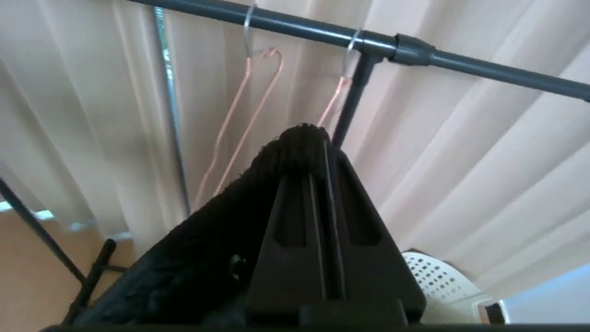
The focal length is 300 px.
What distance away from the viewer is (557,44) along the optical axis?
546mm

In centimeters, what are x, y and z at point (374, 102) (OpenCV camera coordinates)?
(19.3, -15.5, 73.0)

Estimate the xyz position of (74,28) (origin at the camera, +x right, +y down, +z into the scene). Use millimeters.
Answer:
(-448, -282, 605)

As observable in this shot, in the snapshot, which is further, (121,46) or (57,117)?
(57,117)

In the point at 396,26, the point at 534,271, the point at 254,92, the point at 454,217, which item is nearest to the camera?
the point at 396,26

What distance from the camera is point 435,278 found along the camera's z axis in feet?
4.216

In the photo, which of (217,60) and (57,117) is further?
(57,117)

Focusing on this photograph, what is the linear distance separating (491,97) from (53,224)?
176.6 centimetres

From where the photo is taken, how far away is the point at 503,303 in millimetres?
1377

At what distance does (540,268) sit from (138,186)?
1516 millimetres

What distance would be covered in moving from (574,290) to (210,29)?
4.805ft

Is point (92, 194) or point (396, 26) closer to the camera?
point (396, 26)

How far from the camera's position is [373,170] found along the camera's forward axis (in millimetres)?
876

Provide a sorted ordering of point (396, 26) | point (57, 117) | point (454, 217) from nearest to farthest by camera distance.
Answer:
point (396, 26)
point (57, 117)
point (454, 217)

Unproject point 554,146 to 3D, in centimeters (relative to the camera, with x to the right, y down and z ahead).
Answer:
(61.0, -4.9, 70.4)

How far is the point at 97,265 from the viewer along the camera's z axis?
1.277 meters

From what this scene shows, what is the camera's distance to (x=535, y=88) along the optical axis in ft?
1.255

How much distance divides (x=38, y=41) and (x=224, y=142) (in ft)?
1.563

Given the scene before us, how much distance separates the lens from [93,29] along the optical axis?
623 millimetres

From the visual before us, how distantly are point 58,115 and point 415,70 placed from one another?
93.6 cm

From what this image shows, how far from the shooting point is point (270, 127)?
0.774 m

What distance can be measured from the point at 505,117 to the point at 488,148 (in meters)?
0.090

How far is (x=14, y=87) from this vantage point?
0.822m
